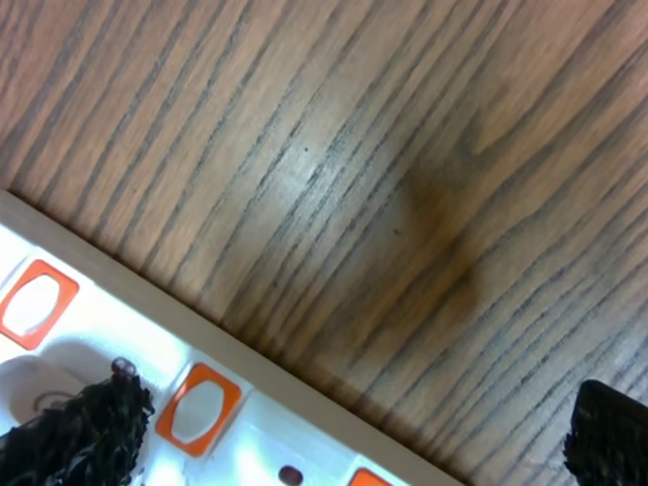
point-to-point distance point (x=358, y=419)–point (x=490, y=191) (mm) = 81
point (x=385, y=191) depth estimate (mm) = 129
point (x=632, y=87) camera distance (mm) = 113
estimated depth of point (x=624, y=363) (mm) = 124
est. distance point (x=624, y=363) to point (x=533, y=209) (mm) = 55
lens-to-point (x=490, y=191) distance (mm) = 124
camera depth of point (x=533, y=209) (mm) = 122
